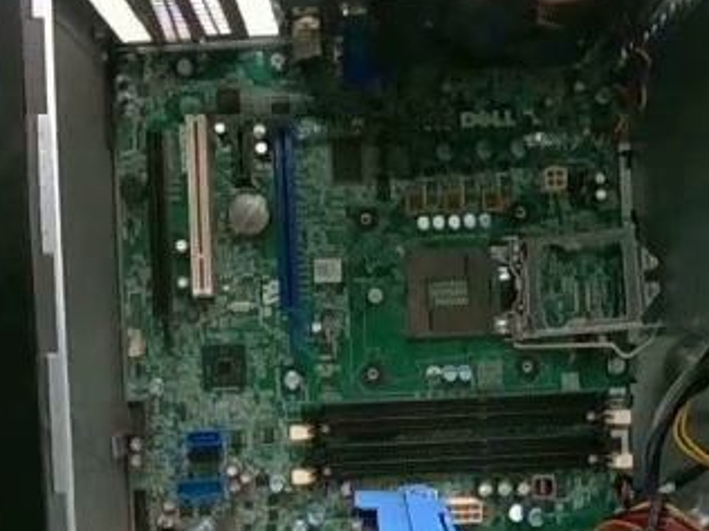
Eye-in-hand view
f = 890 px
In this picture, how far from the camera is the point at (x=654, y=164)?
40.8cm
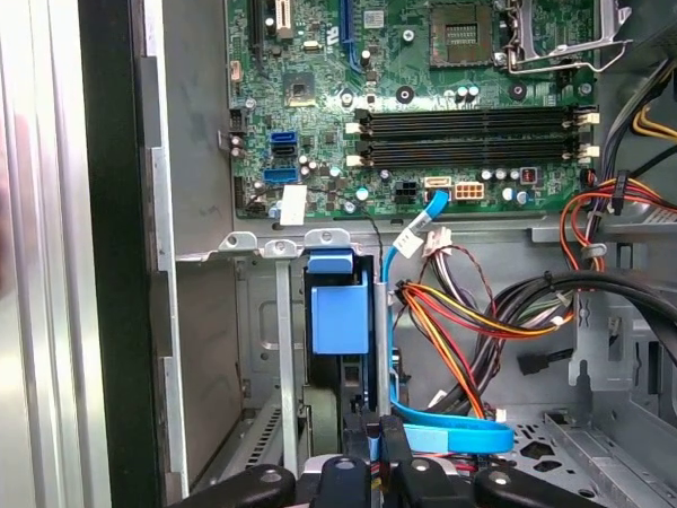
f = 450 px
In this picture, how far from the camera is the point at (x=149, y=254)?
16.0cm
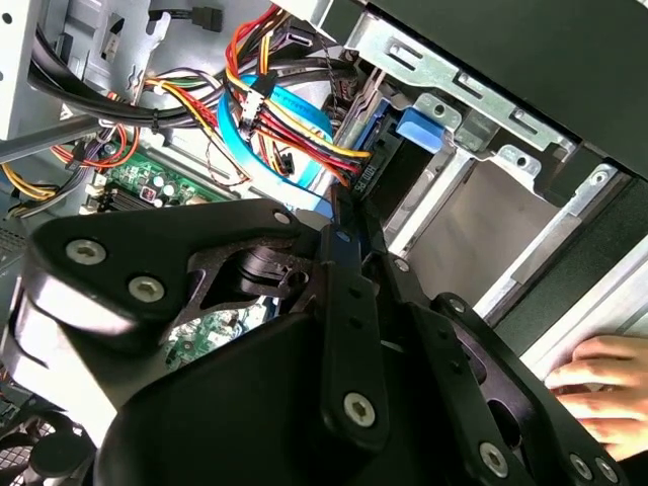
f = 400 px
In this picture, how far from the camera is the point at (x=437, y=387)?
7.8cm
